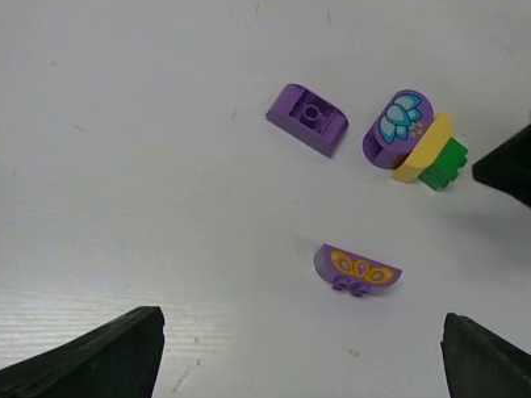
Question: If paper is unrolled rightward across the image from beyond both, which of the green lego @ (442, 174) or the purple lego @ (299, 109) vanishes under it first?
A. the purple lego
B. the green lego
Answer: A

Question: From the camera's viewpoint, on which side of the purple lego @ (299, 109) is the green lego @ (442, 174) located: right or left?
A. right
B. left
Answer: A

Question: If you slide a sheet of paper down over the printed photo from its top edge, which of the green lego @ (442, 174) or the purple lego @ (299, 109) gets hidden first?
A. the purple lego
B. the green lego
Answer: A

